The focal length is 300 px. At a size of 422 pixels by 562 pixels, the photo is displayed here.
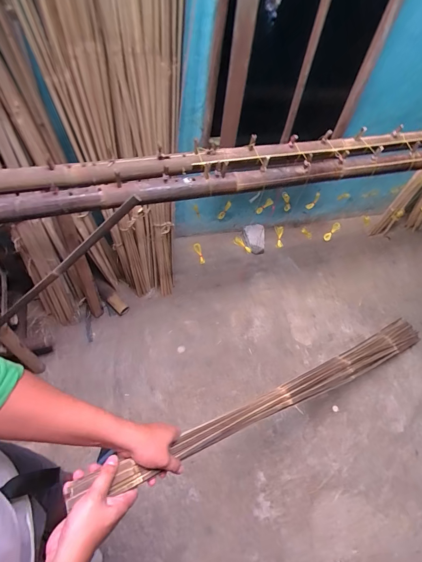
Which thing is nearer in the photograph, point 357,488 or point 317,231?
point 357,488

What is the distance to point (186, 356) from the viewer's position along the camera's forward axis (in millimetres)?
1502

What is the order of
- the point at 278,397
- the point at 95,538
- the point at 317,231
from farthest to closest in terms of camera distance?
1. the point at 317,231
2. the point at 278,397
3. the point at 95,538

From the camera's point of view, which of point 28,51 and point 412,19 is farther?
point 412,19

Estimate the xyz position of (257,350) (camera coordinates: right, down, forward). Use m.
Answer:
(0.250, 0.378, 1.612)

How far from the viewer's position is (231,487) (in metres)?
1.243

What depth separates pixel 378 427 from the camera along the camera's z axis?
1479 mm

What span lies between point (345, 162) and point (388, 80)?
0.592 m

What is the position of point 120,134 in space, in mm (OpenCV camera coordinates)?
(-398, -639, 1306)

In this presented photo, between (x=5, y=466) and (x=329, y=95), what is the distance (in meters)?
1.602

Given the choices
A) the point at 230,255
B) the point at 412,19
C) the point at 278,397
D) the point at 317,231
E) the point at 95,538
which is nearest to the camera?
the point at 95,538

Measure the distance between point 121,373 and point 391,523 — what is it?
1.340 meters

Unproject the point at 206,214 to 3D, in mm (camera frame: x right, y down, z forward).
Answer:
(-26, -383, 1709)

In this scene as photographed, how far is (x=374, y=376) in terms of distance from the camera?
5.264 ft

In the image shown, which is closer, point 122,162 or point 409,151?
point 122,162

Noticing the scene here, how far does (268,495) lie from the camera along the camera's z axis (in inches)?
50.15

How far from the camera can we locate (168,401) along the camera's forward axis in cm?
137.8

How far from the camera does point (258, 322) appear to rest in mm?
1687

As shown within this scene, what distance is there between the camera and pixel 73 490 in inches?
16.78

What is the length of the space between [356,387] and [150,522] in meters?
1.142

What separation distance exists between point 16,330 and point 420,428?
198.4 cm

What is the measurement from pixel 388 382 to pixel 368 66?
4.934 ft

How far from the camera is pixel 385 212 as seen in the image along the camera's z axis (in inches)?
82.51
